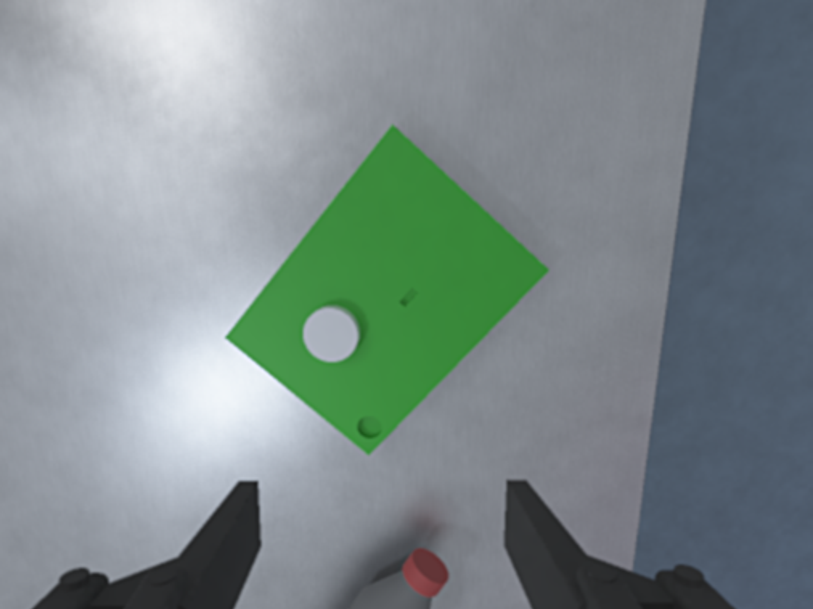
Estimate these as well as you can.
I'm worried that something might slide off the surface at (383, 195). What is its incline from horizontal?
0 degrees
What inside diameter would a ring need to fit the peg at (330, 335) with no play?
1.3 in
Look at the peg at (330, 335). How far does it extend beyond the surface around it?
0.4 in
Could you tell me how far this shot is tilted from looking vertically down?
11 degrees
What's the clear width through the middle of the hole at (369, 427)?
0.7 in
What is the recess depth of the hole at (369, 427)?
0.2 in
